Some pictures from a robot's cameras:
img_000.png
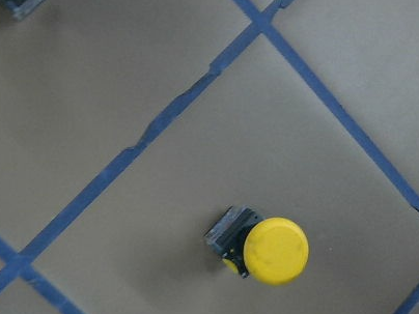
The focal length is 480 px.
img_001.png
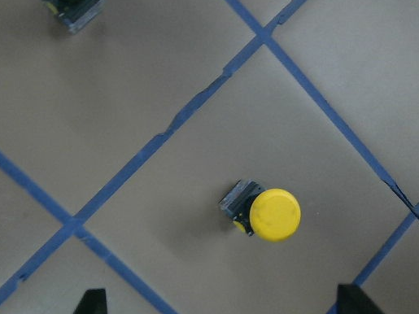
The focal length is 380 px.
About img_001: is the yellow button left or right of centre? right
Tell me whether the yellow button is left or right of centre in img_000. right
